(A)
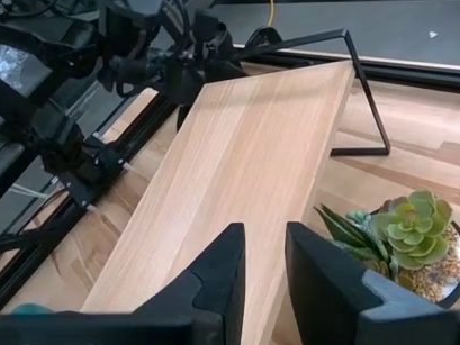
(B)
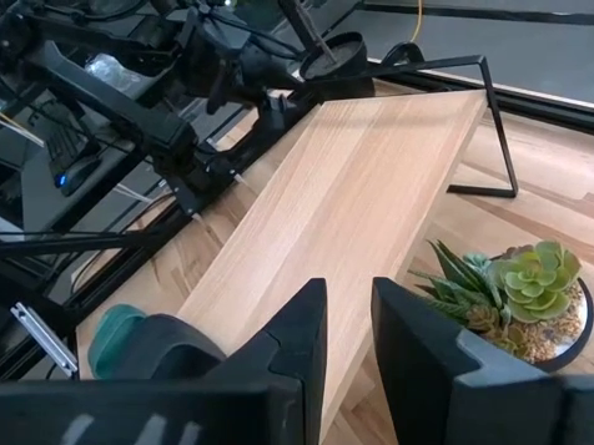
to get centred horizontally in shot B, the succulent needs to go left.
